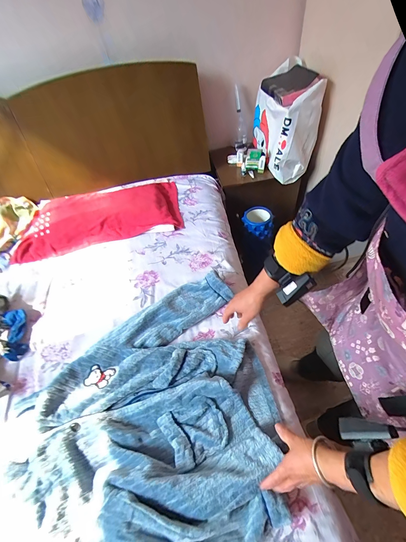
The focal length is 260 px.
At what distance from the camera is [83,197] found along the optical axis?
42.02 inches

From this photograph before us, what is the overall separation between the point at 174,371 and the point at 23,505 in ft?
1.219

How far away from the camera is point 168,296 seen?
30.76 inches

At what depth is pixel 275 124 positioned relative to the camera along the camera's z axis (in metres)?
1.036

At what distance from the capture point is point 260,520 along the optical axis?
0.465 m

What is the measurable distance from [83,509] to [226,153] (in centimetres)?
134.7

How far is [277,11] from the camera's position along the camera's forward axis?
1124mm

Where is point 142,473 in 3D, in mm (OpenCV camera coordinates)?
(-118, 397, 510)

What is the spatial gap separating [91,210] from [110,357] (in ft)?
2.038

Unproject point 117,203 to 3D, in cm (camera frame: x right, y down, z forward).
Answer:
(-34.3, -26.9, 104.0)

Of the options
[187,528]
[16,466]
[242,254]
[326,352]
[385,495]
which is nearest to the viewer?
[385,495]

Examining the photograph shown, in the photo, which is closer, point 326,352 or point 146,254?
point 326,352

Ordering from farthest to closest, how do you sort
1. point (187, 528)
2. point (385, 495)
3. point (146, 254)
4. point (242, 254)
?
1. point (242, 254)
2. point (146, 254)
3. point (187, 528)
4. point (385, 495)

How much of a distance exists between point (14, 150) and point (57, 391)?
82.8 centimetres

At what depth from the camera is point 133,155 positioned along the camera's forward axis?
1298mm

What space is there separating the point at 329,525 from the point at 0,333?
0.910 metres

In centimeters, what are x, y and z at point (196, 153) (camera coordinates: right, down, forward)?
(-3.9, -71.7, 159.3)

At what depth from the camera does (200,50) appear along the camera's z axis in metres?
1.069

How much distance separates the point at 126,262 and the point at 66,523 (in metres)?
0.661

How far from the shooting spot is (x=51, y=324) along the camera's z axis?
0.777 metres

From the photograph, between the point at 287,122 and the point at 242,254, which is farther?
the point at 242,254

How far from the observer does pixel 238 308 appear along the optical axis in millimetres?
558

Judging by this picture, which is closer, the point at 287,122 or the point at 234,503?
the point at 234,503
